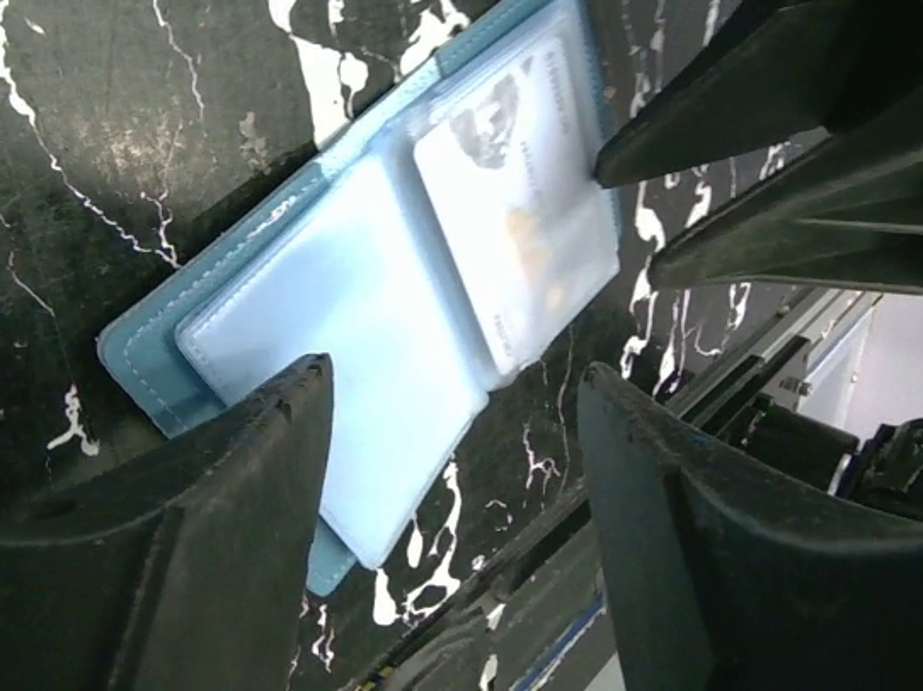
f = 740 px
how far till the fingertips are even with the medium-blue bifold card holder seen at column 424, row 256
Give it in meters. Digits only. 0.041
